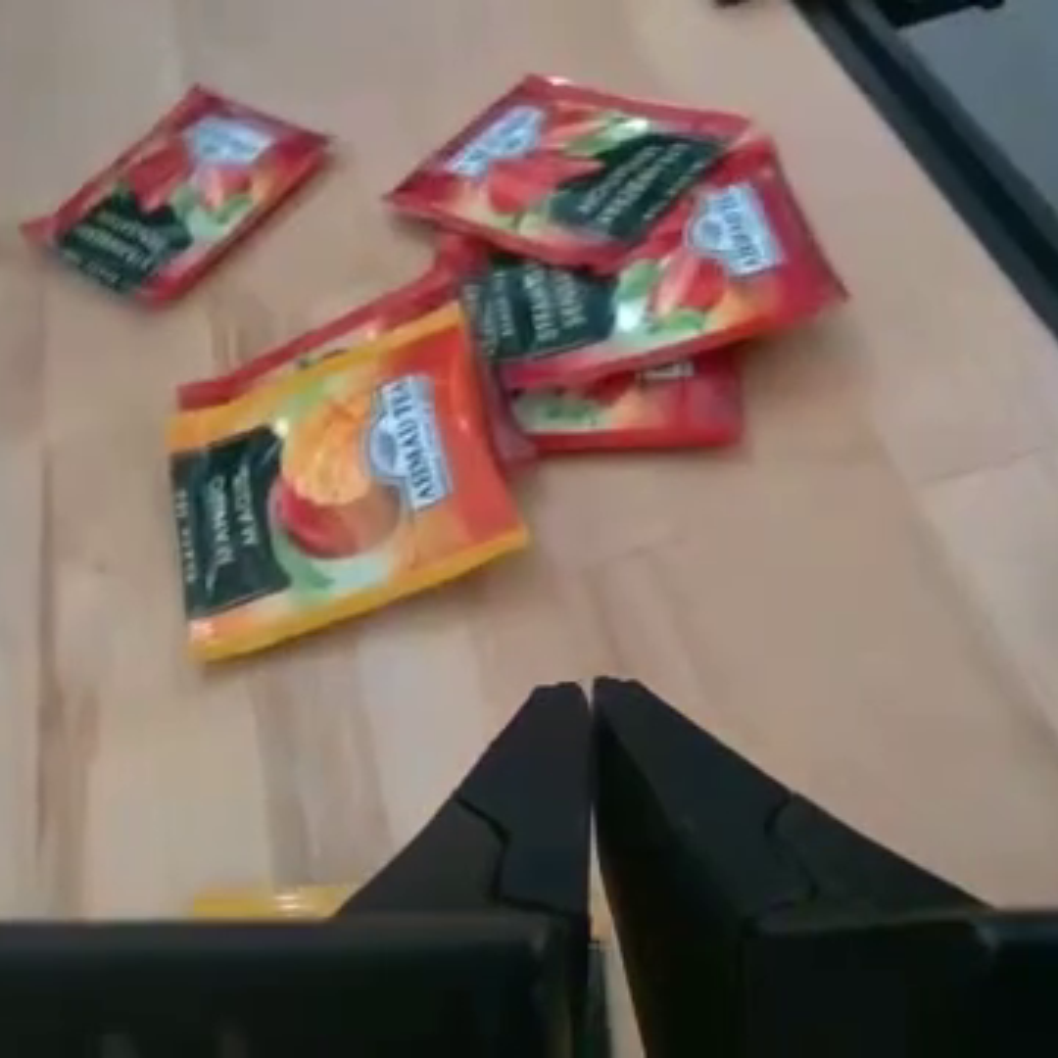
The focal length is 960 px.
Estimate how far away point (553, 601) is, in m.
0.190
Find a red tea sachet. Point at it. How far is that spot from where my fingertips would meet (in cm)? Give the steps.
Where the fingertips would meet: pixel (578, 705), depth ≈ 11.0 cm
Red tea sachet: pixel (224, 160), depth ≈ 28.0 cm
Forward = object depth - fingertip depth = 28.0 - 11.0 = 17.0 cm
Right of the fingertips ≈ -8.8 cm
Down from the fingertips ≈ -13.1 cm
Total distance = √(forward² + right² + down²) = √(17.0² + (-8.8)² + (-13.1)²) = 23.2 cm
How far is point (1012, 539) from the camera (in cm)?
17.9
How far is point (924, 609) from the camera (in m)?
0.175
